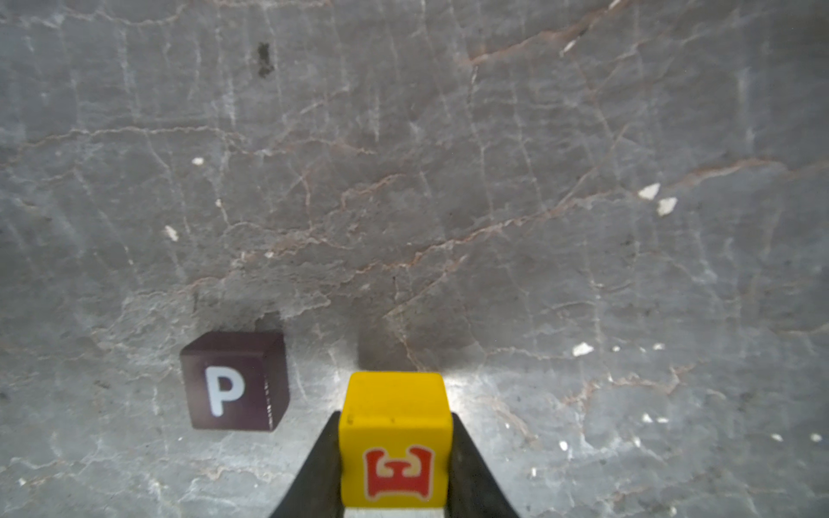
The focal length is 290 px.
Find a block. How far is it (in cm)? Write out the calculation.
Location: (395, 419)
Edge pixels: (339, 440), (451, 440)
Apparent size = 451 − 339 = 112 px
Real size ≈ 2.9 cm
Distance from the camera = focal length × real size ÷ apparent size = 290 × 2.9 ÷ 112 = 7.5 cm
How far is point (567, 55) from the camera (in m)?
0.086
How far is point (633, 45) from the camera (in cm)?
8.5
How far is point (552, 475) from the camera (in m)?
0.117
